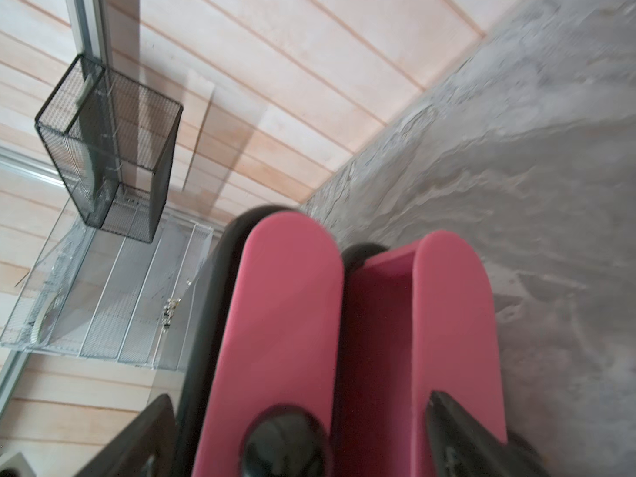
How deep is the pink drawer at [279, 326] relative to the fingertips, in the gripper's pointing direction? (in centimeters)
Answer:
3.1 centimeters ahead.
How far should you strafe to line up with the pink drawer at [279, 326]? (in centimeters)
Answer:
Just about 1.1 centimeters to the left.
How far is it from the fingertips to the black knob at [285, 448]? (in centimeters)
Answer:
1.2 centimeters from the fingertips.
